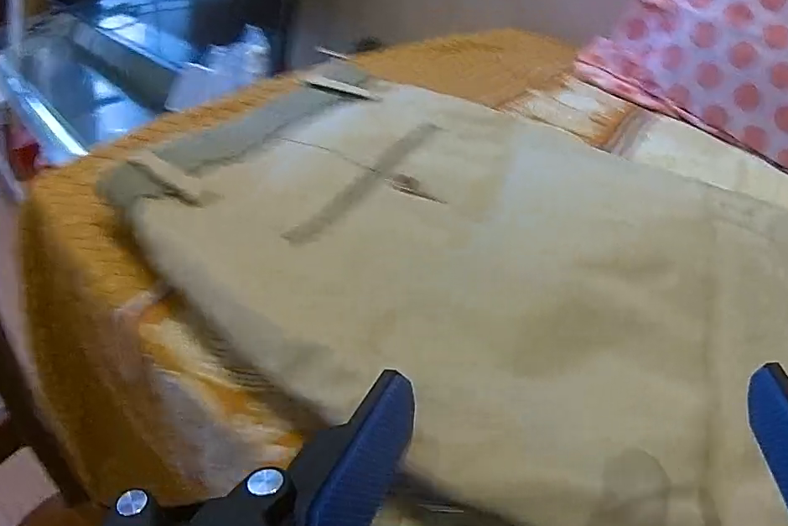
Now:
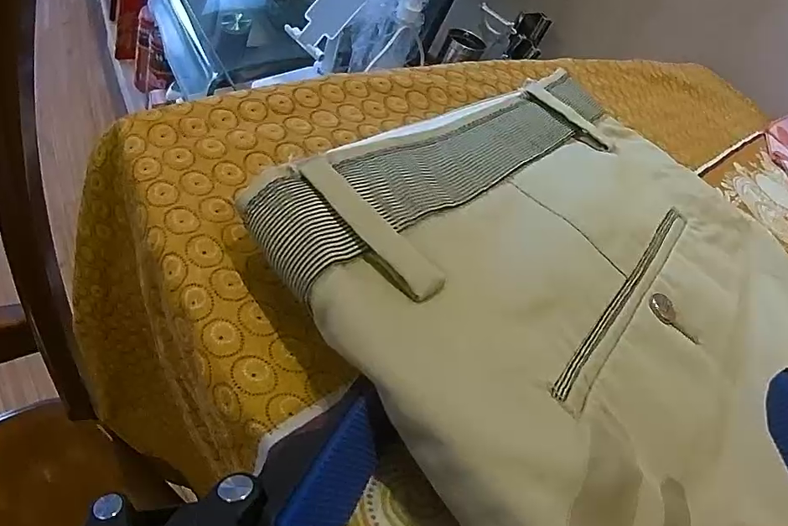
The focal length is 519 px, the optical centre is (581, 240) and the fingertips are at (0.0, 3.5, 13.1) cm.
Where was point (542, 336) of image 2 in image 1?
[287, 211]
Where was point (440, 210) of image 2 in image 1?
[222, 159]
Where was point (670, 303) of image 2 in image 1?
[409, 179]
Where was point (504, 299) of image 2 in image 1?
[262, 197]
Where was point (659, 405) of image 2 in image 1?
[382, 238]
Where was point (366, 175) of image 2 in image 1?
[172, 151]
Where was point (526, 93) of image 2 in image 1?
[301, 83]
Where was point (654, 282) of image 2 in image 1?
[395, 168]
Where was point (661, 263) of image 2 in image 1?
[406, 156]
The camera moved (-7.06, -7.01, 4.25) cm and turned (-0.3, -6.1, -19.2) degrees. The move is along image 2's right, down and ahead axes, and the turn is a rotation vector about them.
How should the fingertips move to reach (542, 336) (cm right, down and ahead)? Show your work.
In image 1: (287, 211)
Lens distortion: too large to triangulate
Depth by eye ≈ 13.8 cm
Right of the camera = (x - centre x) × depth / focal length = (542 - 581) × 13.8 / 519 = -1.0 cm
Down from the camera = (y - centre y) × depth / focal length = (336 - 240) × 13.8 / 519 = 2.6 cm
From the fingertips = (right, down, depth) - fingertips = (-1.0, 2.6, 13.8) - (0.0, 3.5, 13.1) = (-1.0, -0.9, 0.7) cm
Between the fingers? maybe
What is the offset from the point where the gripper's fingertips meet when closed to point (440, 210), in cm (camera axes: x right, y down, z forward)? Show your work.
In image 1: (222, 159)
Lens distortion: too large to triangulate
Depth by eye ≈ 15.0 cm
Right of the camera = (x - centre x) × depth / focal length = (440 - 581) × 15.0 / 519 = -4.1 cm
Down from the camera = (y - centre y) × depth / focal length = (210 - 240) × 15.0 / 519 = -0.9 cm
From the fingertips = (right, down, depth) - fingertips = (-4.1, -0.9, 15.0) - (0.0, 3.5, 13.1) = (-4.1, -4.4, 1.9) cm
Between the fingers? no
